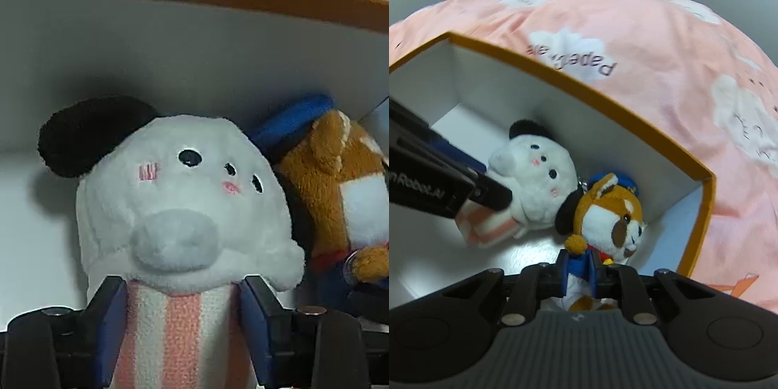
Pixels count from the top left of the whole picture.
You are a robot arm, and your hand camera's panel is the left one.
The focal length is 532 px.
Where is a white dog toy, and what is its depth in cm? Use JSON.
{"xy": [181, 258], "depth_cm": 14.5}
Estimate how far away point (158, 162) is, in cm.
16.3
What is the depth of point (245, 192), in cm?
16.6
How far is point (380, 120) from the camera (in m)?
0.254
